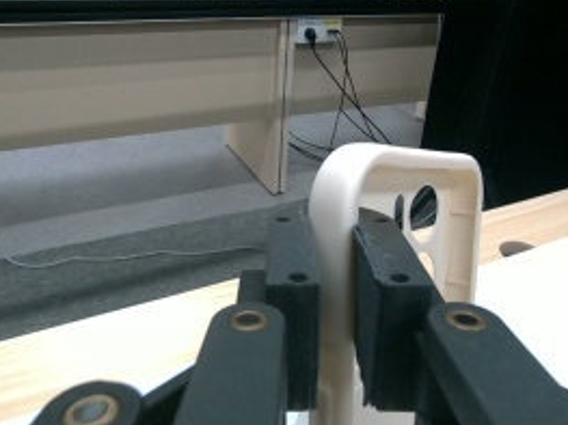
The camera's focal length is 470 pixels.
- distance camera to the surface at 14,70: 130 centimeters
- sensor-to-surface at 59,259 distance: 148 centimeters
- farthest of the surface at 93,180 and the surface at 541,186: the surface at 93,180
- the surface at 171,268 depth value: 148 centimeters
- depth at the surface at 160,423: 6 centimeters
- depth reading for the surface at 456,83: 138 centimeters
